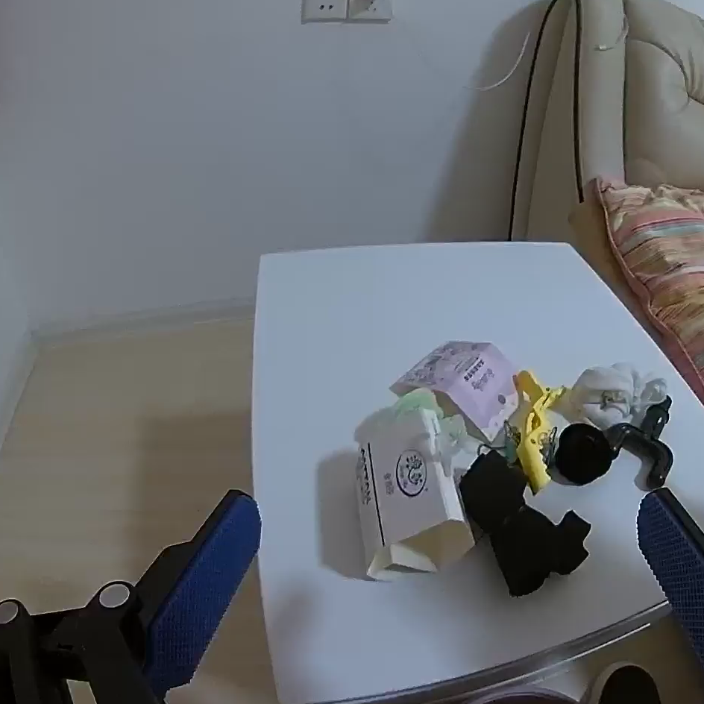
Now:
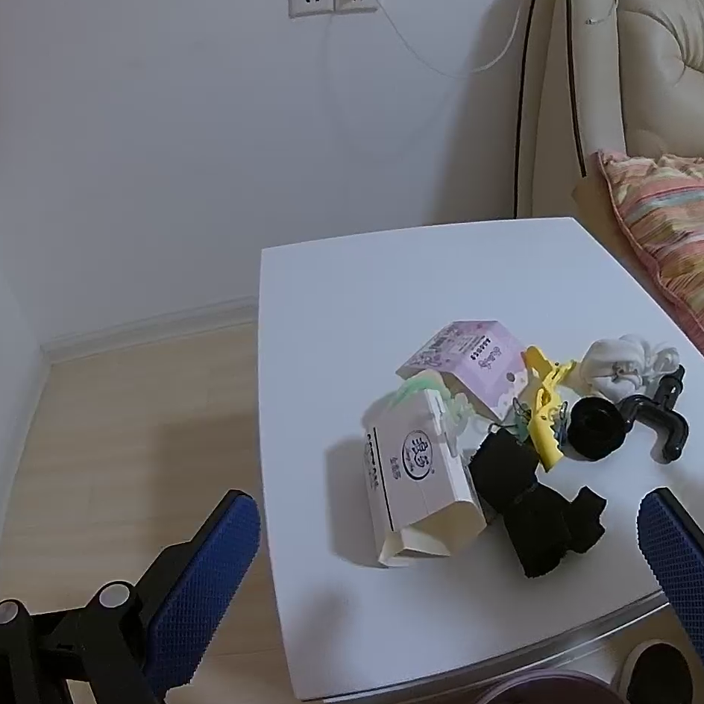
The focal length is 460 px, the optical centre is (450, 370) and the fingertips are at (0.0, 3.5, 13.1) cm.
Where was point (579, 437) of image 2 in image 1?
[566, 462]
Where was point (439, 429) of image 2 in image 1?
[434, 449]
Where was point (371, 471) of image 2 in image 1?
[363, 486]
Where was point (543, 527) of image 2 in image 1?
[528, 548]
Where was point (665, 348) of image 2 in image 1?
[654, 379]
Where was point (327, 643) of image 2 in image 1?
[312, 650]
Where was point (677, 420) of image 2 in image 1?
[662, 450]
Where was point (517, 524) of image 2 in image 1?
[504, 545]
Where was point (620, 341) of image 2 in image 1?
[610, 370]
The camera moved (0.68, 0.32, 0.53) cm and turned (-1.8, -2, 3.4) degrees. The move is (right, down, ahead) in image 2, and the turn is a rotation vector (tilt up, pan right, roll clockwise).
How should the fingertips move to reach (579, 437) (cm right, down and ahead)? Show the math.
Match in image 1: (566, 462)
Lens distortion: small
Corrected for the turn = (566, 462) rotated by (1.8, 2, -3.4) degrees = (587, 440)
Shift in x = 587 - 579 = 8 px, too small to triangulate
Estimated depth ≈ 27.1 cm
Right of the camera ≈ 7.8 cm
Down from the camera ≈ 4.1 cm
Offset = (right, down, depth) - fingertips = (7.8, 4.1, 27.1) - (0.0, 3.5, 13.1) = (7.8, 0.6, 14.0) cm
Between the fingers? no
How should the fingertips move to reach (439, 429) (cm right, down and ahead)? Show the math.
Match in image 1: (434, 449)
Lens distortion: small
Corrected for the turn = (434, 449) rotated by (1.8, 2, -3.4) degrees = (454, 435)
Shift in x = 454 - 439 = 15 px
Pixels from centre = 454 - 450 = 4 px
Depth = (focal length · move right - pixels from centre · move ahead) / shift = (460 · 0.68 - 4 · 0.53) / 15 = (312.8 - 2.12) / 15 = 310.68 / 15 = 20.7 cm
Right of the camera = (x - centre x) · depth / focal length = (439 - 450) · 20.7 / 460 = -0.5 cm
Down from the camera = (y - centre y) · depth / focal length = (429 - 370) · 20.7 / 460 = 2.7 cm
Offset = (right, down, depth) - fingertips = (-0.5, 2.7, 20.7) - (0.0, 3.5, 13.1) = (-0.5, -0.8, 7.6) cm
Between the fingers? no
